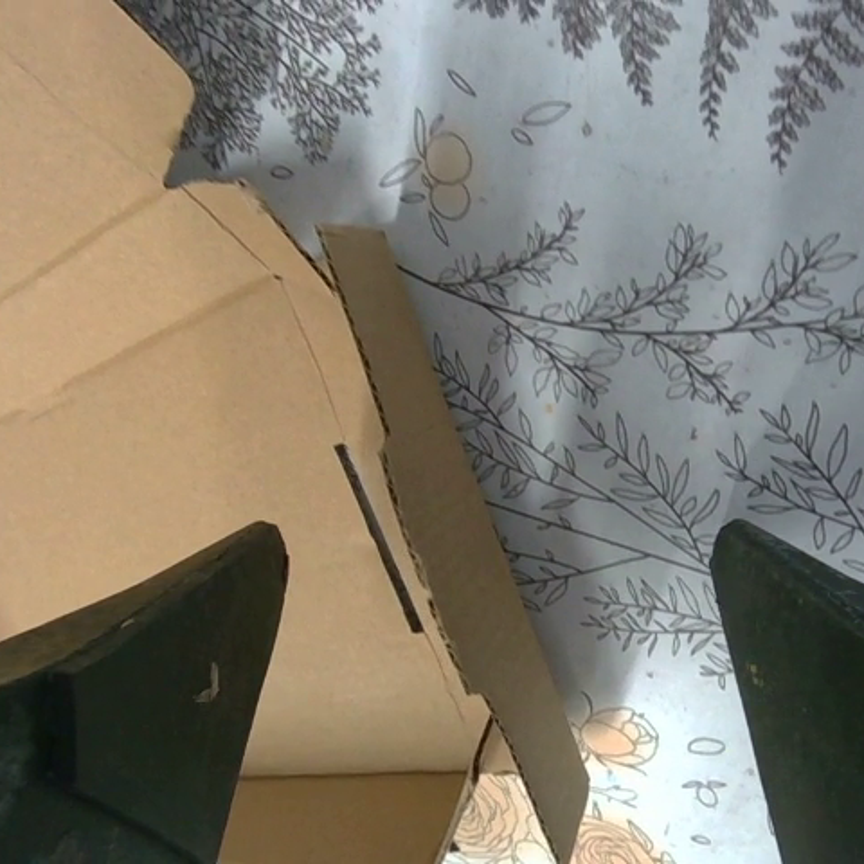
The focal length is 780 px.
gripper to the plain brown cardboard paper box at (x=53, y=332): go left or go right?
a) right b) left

b) left

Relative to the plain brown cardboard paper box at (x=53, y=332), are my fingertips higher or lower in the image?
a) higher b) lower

b) lower

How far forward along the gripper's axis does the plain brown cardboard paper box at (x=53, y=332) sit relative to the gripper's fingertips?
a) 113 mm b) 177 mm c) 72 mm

c) 72 mm

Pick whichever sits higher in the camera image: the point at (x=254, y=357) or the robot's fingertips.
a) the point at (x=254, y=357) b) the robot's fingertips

a) the point at (x=254, y=357)

